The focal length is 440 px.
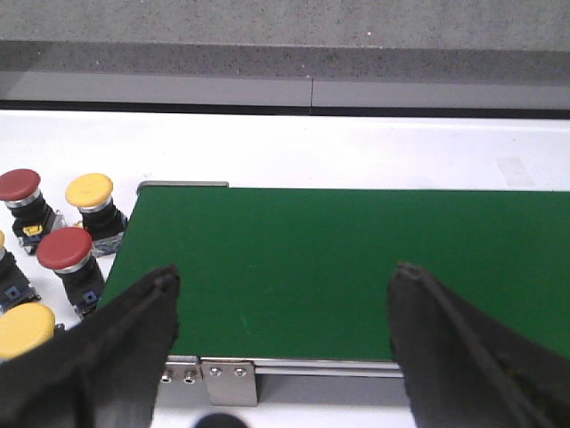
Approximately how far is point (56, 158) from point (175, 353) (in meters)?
0.338

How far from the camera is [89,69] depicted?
0.538m

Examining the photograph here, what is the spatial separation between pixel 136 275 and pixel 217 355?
8.8 centimetres

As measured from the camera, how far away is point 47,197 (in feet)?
1.529

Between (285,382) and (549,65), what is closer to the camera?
(285,382)

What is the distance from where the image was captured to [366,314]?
11.56 inches

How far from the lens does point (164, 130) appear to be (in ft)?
1.791

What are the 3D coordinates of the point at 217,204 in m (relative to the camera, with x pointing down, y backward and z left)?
(0.009, -0.363, 0.057)

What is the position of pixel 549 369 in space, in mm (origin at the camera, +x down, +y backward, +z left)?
(28, -69, -42)

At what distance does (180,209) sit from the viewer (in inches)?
14.16

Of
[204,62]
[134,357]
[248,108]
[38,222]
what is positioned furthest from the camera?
[248,108]

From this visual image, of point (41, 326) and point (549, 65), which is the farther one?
point (549, 65)

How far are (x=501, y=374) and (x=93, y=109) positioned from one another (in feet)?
1.979

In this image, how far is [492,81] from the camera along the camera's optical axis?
1.709 feet

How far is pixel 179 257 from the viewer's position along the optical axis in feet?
1.072

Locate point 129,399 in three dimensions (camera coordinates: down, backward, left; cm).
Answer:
(4.1, -8.7, 3.1)

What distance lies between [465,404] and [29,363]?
0.074 meters

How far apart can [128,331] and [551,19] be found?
2.041 feet

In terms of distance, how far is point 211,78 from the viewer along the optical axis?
541mm

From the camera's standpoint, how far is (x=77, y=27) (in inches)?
20.90

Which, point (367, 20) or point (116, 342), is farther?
point (367, 20)

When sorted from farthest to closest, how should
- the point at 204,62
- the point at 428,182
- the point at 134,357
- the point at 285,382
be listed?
1. the point at 204,62
2. the point at 428,182
3. the point at 285,382
4. the point at 134,357

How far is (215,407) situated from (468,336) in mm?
285
